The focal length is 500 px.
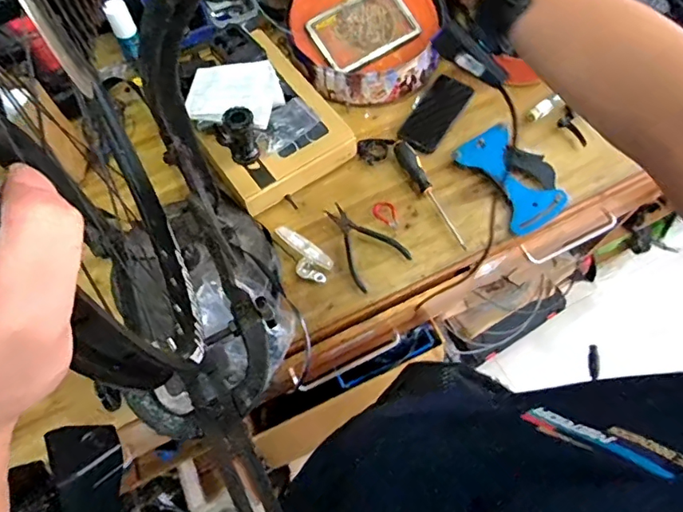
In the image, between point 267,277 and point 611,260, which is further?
point 611,260

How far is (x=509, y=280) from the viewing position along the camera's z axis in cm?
121.2

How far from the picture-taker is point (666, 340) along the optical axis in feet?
4.670

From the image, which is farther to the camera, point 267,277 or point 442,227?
point 442,227

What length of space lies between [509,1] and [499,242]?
1.699ft

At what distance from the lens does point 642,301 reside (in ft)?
4.790

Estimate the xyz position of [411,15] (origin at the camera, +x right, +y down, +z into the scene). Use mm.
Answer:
(132, -454, 946)

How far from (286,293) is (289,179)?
20.2cm

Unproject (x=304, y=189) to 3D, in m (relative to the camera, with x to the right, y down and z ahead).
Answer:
(-0.065, -0.116, 0.876)

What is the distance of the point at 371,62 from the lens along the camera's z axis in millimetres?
938

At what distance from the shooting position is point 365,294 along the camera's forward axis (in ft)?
2.631

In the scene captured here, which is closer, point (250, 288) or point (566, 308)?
point (250, 288)

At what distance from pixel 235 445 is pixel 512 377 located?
139.5cm

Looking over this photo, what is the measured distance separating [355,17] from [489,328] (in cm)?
75.0

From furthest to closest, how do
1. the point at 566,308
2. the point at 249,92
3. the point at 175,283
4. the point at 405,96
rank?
the point at 566,308 > the point at 405,96 > the point at 249,92 > the point at 175,283

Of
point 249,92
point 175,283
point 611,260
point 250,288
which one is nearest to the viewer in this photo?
point 175,283

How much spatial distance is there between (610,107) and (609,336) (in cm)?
135.7

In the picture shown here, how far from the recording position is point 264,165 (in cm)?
84.4

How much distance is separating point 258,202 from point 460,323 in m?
0.609

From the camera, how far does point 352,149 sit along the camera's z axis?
0.879 meters

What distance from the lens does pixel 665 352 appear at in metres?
1.453

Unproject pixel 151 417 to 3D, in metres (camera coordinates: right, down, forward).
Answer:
(-0.145, 0.123, 0.382)

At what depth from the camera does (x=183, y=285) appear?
20.03 inches
